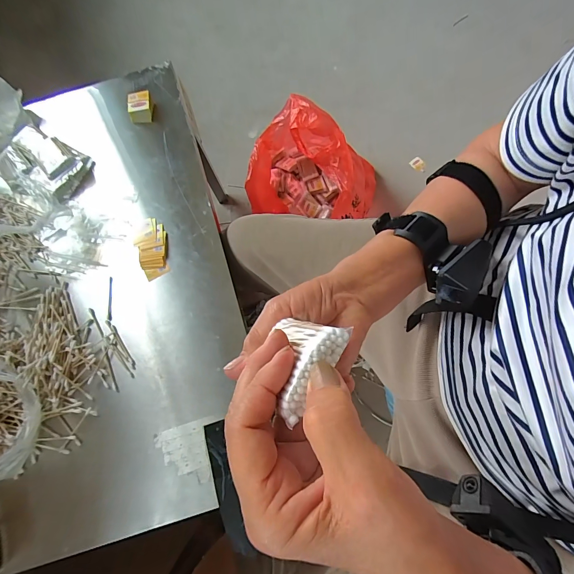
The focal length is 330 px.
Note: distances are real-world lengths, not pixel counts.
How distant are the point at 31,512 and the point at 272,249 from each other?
49.9 centimetres

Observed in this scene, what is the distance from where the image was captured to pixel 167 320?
0.50 metres

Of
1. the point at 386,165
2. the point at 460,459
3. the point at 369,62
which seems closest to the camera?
the point at 460,459

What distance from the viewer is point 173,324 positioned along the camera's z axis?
499 mm

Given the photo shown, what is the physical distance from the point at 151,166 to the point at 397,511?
60.8 cm

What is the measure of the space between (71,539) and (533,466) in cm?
54.4

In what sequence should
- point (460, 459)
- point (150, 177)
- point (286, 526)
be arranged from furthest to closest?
point (150, 177) → point (460, 459) → point (286, 526)

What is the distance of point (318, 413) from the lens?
145 mm

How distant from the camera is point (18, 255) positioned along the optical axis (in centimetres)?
55.3

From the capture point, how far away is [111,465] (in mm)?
455

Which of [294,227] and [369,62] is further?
[369,62]

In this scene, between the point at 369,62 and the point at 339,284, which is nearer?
the point at 339,284

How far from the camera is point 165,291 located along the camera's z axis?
514mm

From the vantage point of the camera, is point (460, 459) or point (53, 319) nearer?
point (460, 459)

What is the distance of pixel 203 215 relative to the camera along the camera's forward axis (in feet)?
1.79

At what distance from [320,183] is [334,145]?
0.24 metres

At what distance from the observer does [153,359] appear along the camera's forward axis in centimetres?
48.6

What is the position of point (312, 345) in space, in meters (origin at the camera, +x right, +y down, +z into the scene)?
(0.014, 0.032, 0.177)

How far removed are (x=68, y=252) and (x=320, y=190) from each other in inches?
28.14

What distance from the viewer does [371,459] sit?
134 millimetres

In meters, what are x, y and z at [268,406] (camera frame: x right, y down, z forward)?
(-0.009, 0.059, 0.162)

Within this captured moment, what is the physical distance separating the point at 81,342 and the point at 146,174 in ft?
0.98

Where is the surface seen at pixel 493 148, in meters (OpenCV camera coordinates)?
(0.187, -0.125, 0.296)
